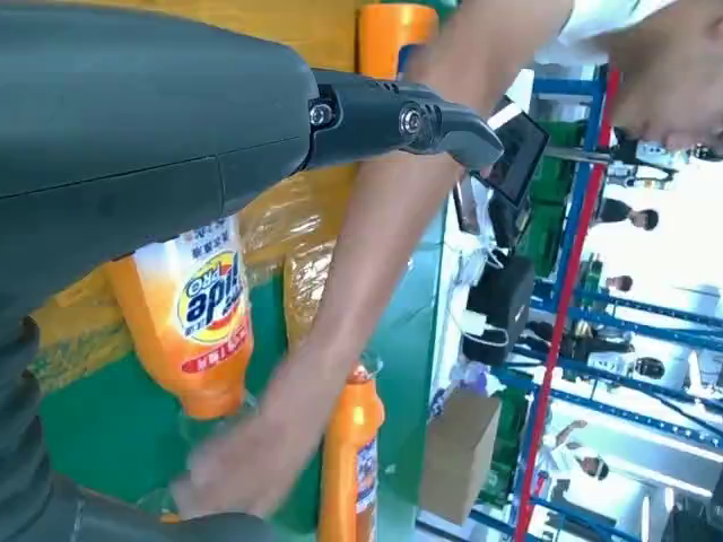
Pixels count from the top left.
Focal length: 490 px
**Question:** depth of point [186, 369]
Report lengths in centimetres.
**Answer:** 31.7

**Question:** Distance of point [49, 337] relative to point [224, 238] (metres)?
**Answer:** 0.115

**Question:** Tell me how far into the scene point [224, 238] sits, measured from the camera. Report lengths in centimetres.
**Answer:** 30.9

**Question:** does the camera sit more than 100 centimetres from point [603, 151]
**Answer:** yes

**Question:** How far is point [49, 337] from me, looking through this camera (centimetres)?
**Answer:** 28.2

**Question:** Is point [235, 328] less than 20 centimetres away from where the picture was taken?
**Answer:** no

